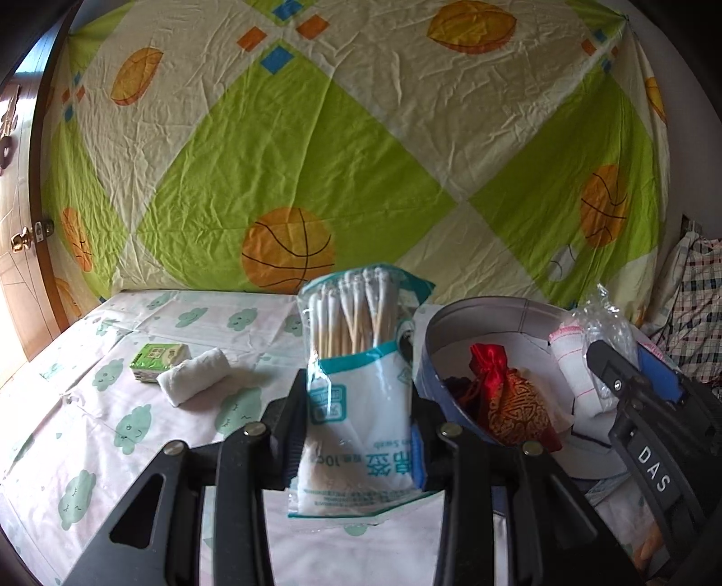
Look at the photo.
Let me know the depth of point (137,263).
A: 42 centimetres B: 135 centimetres C: 75 centimetres D: 23 centimetres

A

Range to point (261,125)?
A: 30 centimetres B: 56 centimetres C: 16 centimetres

A

Measure how far point (261,125) and point (534,264) are from each other.
A: 47 centimetres B: 25 centimetres

A

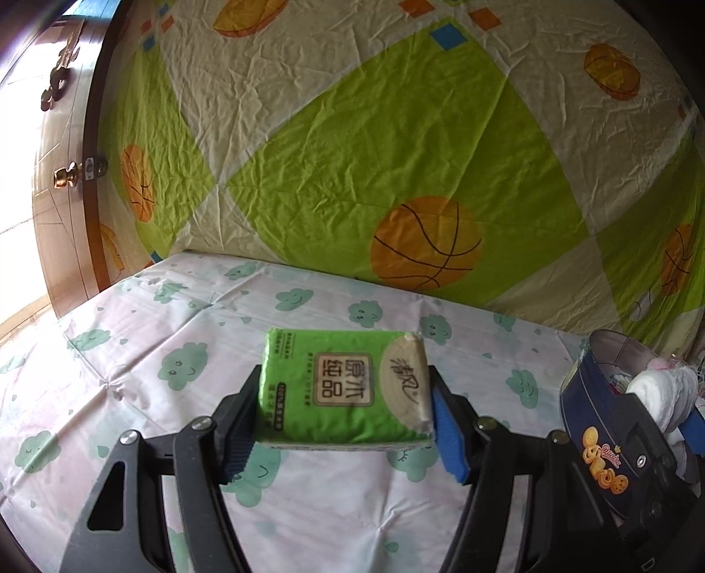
Let me know the depth of point (414,406).
A: 3 centimetres B: 9 centimetres C: 5 centimetres

B

Range to point (499,368)?
A: 14 centimetres B: 26 centimetres C: 50 centimetres D: 7 centimetres

B

Measure how far point (293,172) and point (414,406) are from each other.
A: 33 centimetres B: 19 centimetres

A

